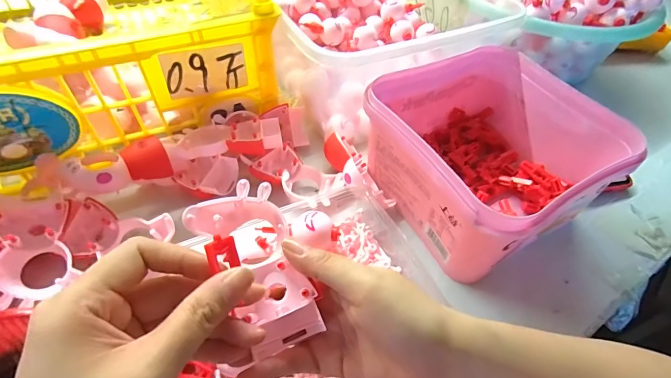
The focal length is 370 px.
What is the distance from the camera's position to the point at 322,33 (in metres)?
0.511

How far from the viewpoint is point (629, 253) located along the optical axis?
0.350 metres

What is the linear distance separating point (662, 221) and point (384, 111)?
332mm

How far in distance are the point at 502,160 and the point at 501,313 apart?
17.5 cm

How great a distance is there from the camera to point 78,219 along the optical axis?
343 mm

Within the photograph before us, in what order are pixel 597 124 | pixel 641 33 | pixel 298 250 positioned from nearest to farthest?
pixel 298 250 < pixel 597 124 < pixel 641 33

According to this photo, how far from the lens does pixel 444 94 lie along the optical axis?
1.335 ft

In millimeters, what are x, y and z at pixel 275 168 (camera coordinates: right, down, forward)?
(-64, -23, 407)

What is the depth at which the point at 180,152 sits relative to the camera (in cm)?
37.3

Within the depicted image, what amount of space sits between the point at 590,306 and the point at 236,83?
408 millimetres

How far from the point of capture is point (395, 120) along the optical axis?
1.009 feet

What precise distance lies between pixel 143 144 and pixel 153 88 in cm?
5.4

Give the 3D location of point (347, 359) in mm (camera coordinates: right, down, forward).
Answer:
(8, 106, 226)

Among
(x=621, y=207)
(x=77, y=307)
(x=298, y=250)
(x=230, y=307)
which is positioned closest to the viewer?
(x=77, y=307)

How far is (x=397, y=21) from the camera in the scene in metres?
0.529

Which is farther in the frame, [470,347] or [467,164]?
[467,164]

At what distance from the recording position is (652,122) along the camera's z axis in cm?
49.7

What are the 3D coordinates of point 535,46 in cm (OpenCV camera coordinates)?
(27.1, -19.3, 48.1)

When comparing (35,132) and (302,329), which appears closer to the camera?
(302,329)

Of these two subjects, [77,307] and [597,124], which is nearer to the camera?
[77,307]

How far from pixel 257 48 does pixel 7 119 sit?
0.218m

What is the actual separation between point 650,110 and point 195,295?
64.5cm

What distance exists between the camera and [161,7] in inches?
25.63
